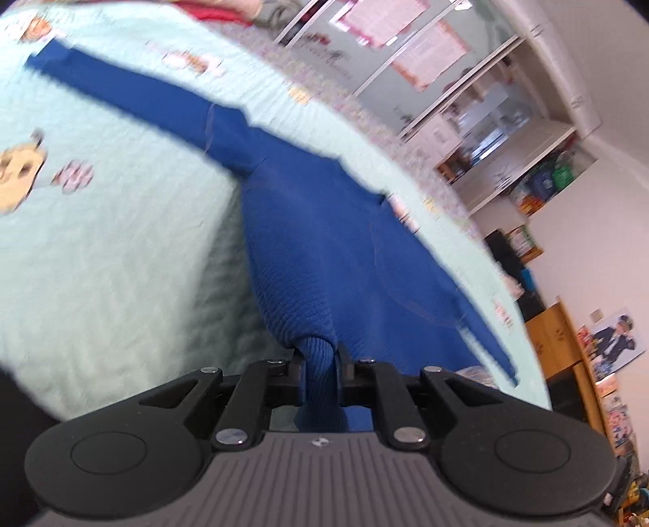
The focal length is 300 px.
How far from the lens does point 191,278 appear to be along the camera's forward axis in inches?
8.81

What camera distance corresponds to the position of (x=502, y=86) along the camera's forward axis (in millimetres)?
2266

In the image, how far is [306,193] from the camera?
414mm

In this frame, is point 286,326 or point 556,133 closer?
point 286,326

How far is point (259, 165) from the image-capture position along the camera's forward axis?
1.220 feet

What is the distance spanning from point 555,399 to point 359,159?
5.586ft

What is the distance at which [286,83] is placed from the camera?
732 mm

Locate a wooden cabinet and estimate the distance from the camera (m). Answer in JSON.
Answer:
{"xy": [555, 336], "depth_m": 1.310}

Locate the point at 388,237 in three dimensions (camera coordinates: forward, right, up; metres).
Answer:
(0.520, 0.121, 0.066)

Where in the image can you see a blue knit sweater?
(320, 226)

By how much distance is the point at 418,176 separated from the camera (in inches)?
47.01

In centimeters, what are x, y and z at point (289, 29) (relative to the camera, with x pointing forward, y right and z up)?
(173.4, -22.9, 187.6)

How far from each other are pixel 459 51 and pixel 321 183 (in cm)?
240.2

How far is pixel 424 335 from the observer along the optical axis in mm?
409

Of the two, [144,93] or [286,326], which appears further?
[144,93]

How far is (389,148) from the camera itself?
3.736ft

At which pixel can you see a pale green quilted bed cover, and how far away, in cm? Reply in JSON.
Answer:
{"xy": [114, 263], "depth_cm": 18.0}

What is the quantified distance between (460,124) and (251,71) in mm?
2362

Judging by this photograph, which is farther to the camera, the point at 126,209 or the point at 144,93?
the point at 144,93

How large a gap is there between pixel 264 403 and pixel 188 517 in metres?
0.045
